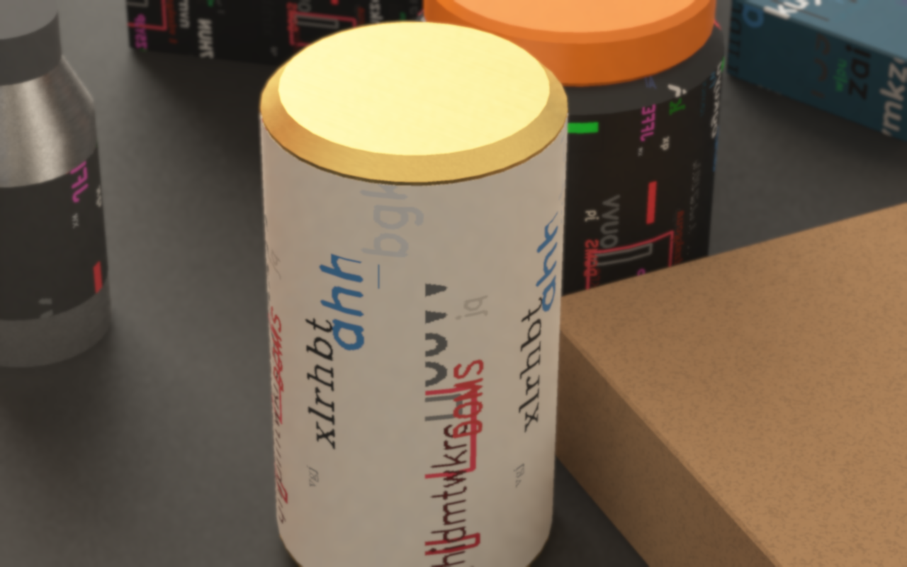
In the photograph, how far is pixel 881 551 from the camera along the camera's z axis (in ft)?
1.726

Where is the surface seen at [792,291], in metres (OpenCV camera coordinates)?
(0.084, 0.002, 0.609)

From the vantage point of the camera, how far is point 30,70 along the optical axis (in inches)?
23.99

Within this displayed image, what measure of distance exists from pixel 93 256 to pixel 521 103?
0.550 feet

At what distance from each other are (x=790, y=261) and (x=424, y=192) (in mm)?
149

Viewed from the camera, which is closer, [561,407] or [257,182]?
[561,407]

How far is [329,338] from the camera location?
1.735 feet

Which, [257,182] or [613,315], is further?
[257,182]

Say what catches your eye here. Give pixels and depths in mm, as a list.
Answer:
- can (414, 296): 517 mm

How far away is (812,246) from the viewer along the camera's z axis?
0.626m

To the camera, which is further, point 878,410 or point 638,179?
point 638,179

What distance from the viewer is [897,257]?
2.040 feet

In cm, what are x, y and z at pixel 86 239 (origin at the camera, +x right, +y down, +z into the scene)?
(-9.5, -1.2, 63.8)

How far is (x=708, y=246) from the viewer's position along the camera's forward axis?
2.169 feet

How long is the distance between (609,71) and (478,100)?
0.282 ft

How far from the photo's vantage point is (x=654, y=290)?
60.8 centimetres

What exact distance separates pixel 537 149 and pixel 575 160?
0.098 meters

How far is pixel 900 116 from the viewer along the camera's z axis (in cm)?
74.5
